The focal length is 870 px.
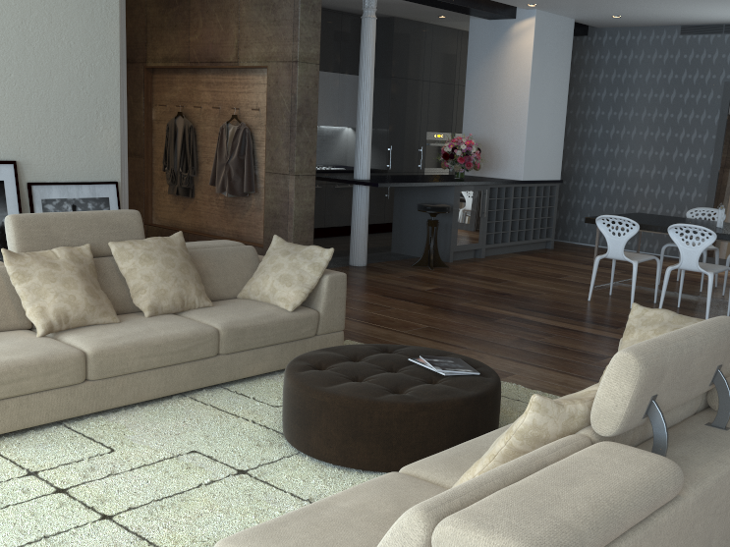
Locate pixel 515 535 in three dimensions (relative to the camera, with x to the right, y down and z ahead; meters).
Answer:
(0.31, 0.54, 1.76)

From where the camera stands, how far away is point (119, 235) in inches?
200

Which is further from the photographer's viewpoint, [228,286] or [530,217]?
[530,217]

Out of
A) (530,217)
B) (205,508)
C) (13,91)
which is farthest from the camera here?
(530,217)

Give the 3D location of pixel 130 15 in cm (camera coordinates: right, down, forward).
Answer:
(-251, -276, 955)

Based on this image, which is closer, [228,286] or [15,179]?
[228,286]

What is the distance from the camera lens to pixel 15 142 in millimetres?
6117

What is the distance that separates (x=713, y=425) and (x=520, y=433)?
0.81 metres

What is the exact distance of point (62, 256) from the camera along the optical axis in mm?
4699

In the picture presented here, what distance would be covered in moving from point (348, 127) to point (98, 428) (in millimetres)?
8624

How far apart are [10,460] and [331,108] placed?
8.83 m

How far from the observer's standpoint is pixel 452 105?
13.3m

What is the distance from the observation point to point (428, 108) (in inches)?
506

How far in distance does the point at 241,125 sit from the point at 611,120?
5.77 metres

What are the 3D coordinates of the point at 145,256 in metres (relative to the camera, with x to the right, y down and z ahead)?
(-1.24, -0.09, 5.00)

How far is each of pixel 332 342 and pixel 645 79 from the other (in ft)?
25.7

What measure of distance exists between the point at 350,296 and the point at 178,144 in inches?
111

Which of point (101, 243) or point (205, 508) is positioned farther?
point (101, 243)

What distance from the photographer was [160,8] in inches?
361

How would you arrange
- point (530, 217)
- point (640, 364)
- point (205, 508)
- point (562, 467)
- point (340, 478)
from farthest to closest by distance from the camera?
point (530, 217), point (340, 478), point (205, 508), point (640, 364), point (562, 467)

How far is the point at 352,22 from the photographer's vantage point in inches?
474

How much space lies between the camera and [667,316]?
3934 mm

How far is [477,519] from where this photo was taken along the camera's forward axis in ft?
6.01
